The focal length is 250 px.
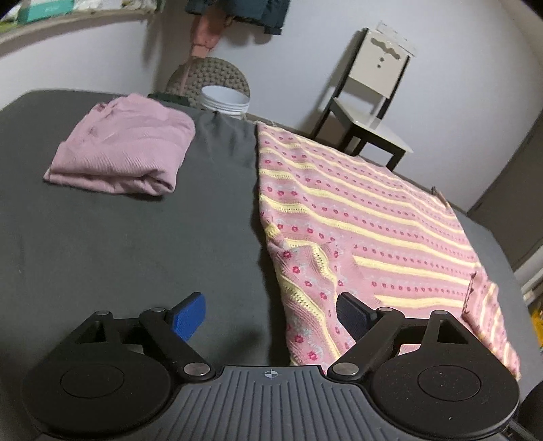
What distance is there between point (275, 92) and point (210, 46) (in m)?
0.562

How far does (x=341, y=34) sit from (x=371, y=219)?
139.4 cm

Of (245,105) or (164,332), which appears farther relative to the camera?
(245,105)

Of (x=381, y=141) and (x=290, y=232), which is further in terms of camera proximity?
(x=381, y=141)

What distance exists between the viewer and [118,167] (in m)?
0.199

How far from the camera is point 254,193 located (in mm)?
292

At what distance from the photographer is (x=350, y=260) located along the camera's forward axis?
26.8cm

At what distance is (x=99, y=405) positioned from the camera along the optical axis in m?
0.040

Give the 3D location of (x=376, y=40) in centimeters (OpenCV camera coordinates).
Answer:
(60.5, -113.0, 108.2)

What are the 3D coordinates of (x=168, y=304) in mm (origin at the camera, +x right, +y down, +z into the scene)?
(-74, 48, 171)

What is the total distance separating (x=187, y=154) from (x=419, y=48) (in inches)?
68.29

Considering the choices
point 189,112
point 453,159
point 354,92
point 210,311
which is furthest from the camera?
point 453,159

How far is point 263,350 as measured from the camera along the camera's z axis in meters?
0.179

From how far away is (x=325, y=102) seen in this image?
144.3 centimetres

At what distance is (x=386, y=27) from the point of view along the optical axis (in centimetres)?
104.9

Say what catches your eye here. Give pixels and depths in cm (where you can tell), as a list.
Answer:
- pink knit garment [356,217]: 33.1 cm
- chair [369,112]
- white bucket [223,101]: 108.2 cm
- folded mauve garment [125,152]: 20.4 cm

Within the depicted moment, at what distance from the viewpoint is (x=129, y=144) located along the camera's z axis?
21.0cm

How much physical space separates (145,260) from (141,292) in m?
0.029
